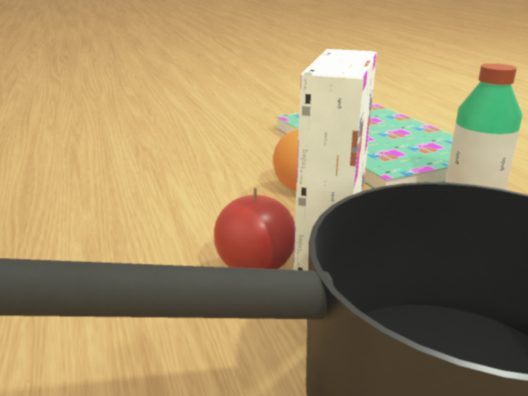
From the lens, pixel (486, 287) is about 34 cm away.
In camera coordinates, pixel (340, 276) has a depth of 32 cm.
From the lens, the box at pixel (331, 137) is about 31 cm away.
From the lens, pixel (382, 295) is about 35 cm away.
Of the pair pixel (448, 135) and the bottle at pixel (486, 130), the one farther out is pixel (448, 135).
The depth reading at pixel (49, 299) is 20 cm.
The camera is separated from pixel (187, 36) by 149 cm.
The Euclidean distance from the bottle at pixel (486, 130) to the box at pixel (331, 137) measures 22 cm.
